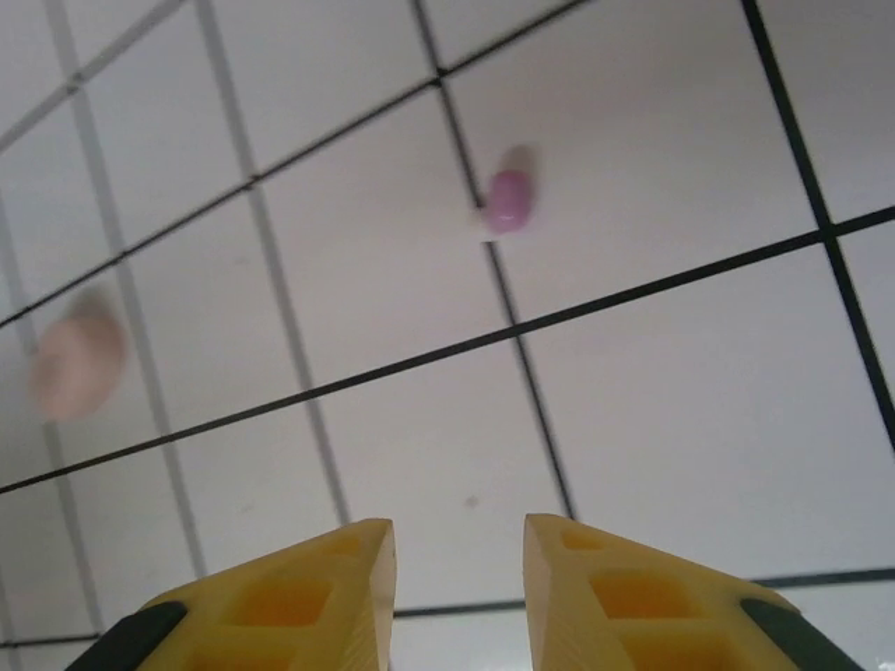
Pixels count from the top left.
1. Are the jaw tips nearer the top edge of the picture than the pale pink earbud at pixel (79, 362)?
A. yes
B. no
B. no
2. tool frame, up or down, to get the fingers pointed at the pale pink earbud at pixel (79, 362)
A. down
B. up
A. down
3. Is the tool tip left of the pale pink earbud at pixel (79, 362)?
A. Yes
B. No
B. No
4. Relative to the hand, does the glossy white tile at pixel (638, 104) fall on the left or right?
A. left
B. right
B. right
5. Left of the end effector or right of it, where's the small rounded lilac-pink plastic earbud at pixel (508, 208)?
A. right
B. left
A. right
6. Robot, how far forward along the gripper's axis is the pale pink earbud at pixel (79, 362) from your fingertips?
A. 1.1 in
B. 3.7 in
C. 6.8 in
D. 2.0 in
C. 6.8 in
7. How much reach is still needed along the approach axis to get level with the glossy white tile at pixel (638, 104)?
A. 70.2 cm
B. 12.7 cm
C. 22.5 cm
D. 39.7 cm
B. 12.7 cm
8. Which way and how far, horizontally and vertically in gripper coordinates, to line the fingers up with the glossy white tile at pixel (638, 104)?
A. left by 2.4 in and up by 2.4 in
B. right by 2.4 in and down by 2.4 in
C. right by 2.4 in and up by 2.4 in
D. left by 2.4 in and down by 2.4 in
C. right by 2.4 in and up by 2.4 in
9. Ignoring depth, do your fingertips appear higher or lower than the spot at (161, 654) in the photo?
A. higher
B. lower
A. higher
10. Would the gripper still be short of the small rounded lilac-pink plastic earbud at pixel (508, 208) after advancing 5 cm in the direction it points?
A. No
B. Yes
B. Yes
